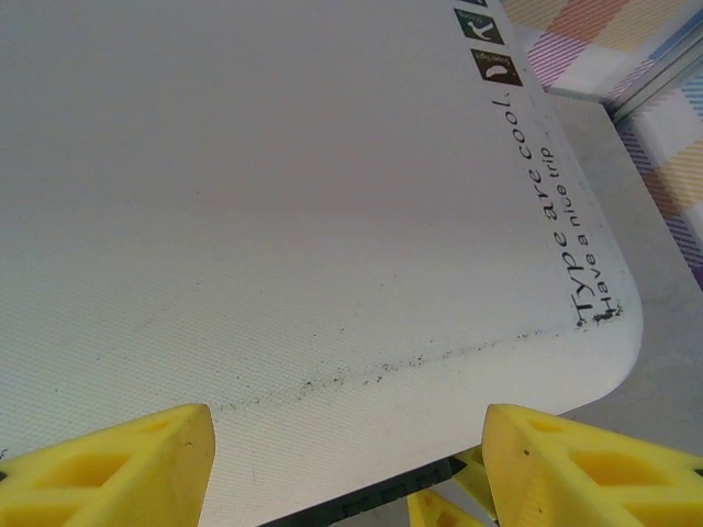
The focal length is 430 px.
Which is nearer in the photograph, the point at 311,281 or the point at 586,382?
the point at 311,281

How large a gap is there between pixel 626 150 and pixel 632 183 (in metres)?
0.07

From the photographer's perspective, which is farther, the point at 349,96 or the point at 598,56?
the point at 598,56

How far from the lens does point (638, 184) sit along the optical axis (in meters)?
0.64

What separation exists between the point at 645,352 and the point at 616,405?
9.3 centimetres

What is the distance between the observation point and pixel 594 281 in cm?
18.0

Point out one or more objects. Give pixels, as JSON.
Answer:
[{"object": "white lid", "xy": [275, 198]}]

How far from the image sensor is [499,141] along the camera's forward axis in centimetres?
19.6

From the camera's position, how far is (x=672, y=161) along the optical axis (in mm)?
682

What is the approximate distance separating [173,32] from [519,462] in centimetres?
17.8

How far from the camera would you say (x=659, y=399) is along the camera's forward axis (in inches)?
18.12

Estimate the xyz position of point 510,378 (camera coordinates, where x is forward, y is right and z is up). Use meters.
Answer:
(0.150, 0.057, -0.039)

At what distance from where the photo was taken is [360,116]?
0.560 ft

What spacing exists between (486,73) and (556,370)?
14.6cm

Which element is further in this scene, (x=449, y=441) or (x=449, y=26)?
(x=449, y=26)

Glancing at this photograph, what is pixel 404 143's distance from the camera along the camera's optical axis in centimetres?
17.4

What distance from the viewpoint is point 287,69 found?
17.3 cm

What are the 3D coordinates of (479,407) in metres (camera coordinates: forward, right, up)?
(0.147, 0.046, -0.049)
